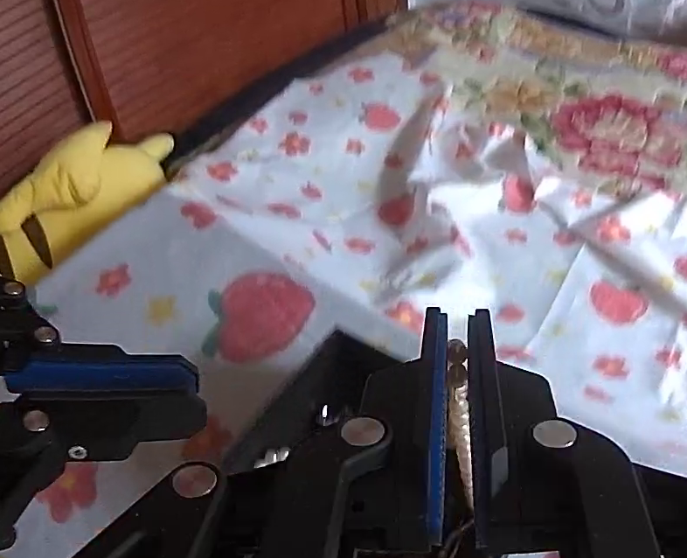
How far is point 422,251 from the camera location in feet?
2.26

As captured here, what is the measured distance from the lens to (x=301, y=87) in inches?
38.33

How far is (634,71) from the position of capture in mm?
987

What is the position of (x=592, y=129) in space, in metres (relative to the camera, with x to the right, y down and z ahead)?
(0.453, -0.271, 0.885)

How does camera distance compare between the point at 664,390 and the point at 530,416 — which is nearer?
the point at 530,416

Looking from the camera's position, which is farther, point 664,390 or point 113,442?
point 664,390

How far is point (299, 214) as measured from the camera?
2.494 feet

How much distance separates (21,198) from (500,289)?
0.63m

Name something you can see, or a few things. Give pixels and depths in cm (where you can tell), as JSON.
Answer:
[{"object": "box", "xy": [320, 391], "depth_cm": 27.8}, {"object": "yellow plush toy", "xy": [57, 191], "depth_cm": 61.5}, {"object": "beads", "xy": [460, 391]}]

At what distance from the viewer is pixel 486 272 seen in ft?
2.23

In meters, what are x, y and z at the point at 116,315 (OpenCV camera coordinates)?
(-0.175, 0.033, 0.389)

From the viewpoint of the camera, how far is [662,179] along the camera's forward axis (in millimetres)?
762

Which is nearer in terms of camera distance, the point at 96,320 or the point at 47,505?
the point at 47,505

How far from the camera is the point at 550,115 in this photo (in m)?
0.93

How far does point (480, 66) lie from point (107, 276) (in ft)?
3.06

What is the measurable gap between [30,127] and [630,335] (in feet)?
3.22

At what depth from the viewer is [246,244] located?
1.368 ft

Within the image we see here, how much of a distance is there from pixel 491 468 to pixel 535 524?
1.1 cm
